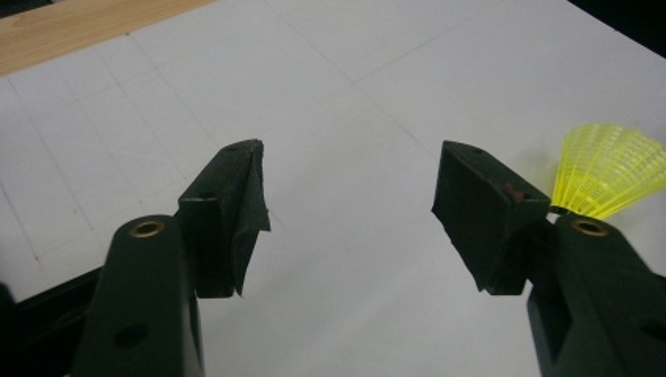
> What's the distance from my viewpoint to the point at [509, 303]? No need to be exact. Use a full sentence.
In camera coordinates, the point at [509, 303] has a depth of 207 mm.
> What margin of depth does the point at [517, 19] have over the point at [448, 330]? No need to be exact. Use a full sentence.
The point at [517, 19] is farther from the camera than the point at [448, 330] by 153 mm.
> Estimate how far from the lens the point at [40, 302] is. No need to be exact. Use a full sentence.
The camera sees the point at [40, 302] at a depth of 63 mm.
